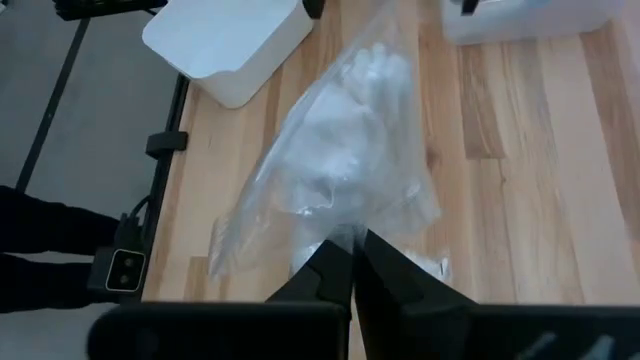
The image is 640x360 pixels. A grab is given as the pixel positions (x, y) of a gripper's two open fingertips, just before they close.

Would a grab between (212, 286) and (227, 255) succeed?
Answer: Yes

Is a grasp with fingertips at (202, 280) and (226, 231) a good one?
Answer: No

